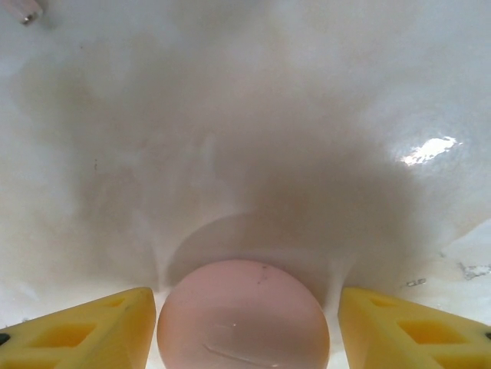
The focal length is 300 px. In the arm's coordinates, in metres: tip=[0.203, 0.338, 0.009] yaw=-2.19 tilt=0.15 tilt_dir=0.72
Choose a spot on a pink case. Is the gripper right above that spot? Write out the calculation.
Pink case: at (243, 327)
Going straight down, the gripper lands at: (247, 301)
Gap right in the image ≈ 0.001 m
Gap up in the image ≈ 0.004 m
Image right, in the arm's axes = (cos(yaw), sin(yaw)) = (cos(-2.19), sin(-2.19)) = (-0.580, -0.814)
Image up, in the arm's axes = (-sin(yaw), cos(yaw)) = (0.814, -0.580)
Move = gap right · image right + gap up · image up = 0.001 · (-0.580, -0.814) + 0.004 · (0.814, -0.580) = (0.003, -0.003) m
Target = tip + move = (0.203, 0.338) + (0.003, -0.003) = (0.206, 0.335) m
Distance to move = √(0.003² + (-0.003)²) = 0.004 m
Lined up (within 0.02 m)? 0.004 < 0.02, so yes
